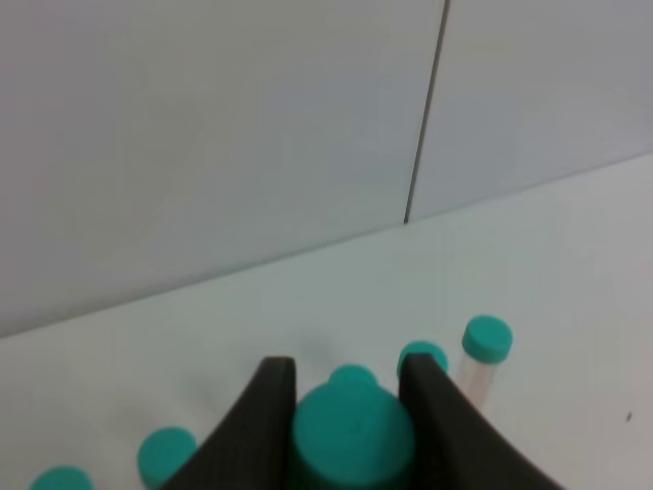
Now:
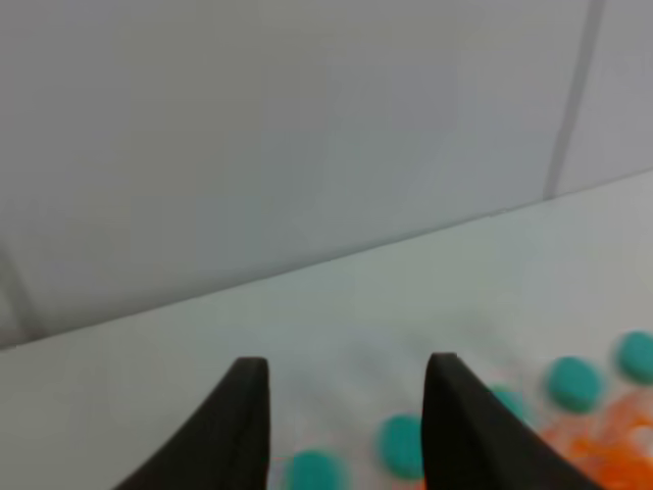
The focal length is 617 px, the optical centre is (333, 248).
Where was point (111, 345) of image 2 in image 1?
out of view
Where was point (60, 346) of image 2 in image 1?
out of view
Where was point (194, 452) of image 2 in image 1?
on the gripper
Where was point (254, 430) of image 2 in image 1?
on the gripper
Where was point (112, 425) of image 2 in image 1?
out of view
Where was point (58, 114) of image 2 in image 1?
out of view
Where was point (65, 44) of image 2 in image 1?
out of view
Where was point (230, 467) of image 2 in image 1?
on the gripper
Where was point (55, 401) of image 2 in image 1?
out of view
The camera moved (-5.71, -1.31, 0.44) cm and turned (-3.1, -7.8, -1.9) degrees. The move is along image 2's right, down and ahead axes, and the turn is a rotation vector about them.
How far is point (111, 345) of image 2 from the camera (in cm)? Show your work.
Same point in image 1: out of view, so can't triangulate
Depth by eye ≈ 40.0 cm
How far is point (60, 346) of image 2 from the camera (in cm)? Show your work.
Same point in image 1: out of view, so can't triangulate
Depth by eye ≈ 39.9 cm
